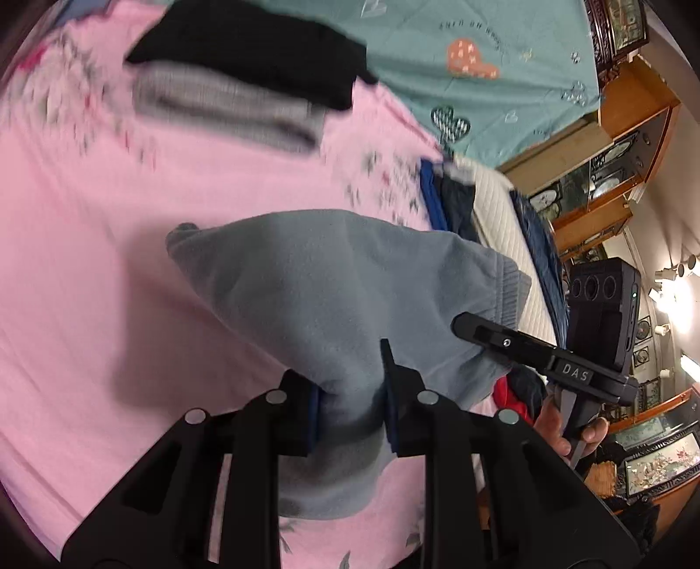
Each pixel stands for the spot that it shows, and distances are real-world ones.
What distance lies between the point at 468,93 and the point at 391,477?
817mm

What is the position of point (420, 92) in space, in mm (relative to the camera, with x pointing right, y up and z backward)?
(173, 460, -526)

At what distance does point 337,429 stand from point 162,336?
0.152m

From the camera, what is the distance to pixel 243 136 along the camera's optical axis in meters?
0.262

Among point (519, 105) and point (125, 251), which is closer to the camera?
point (125, 251)

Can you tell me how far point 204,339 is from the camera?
0.596 ft

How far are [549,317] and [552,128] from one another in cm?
67.4

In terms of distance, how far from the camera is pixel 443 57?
41.5 cm

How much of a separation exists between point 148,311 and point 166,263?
0.139 feet

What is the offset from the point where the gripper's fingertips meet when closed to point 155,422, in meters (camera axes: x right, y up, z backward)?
(-0.135, -0.064, 0.000)

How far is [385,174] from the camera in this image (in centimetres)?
44.5

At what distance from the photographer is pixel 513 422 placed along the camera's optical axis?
63 millimetres

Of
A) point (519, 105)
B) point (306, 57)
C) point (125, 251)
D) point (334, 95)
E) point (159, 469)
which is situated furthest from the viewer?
point (519, 105)

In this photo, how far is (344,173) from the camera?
37.1cm

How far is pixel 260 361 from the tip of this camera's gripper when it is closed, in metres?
0.109

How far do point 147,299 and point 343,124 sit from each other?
1.282 feet

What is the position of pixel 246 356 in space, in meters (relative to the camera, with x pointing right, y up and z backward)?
(-0.082, -0.062, -0.199)

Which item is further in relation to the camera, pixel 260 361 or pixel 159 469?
pixel 260 361

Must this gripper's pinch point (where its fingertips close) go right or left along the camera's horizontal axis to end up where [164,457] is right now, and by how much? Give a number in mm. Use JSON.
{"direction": "left", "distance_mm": 51}

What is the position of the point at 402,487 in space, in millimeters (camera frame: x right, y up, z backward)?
(62, -240, -239)

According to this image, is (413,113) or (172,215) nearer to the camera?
(172,215)

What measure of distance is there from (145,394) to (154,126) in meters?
0.252

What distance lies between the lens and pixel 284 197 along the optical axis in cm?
28.7

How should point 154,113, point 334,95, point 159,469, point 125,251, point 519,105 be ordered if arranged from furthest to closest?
point 519,105, point 334,95, point 154,113, point 125,251, point 159,469

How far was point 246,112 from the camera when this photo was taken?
231mm

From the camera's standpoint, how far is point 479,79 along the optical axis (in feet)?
1.554

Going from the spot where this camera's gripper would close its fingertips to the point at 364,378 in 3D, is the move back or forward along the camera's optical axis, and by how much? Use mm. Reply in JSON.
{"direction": "back", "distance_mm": 41}
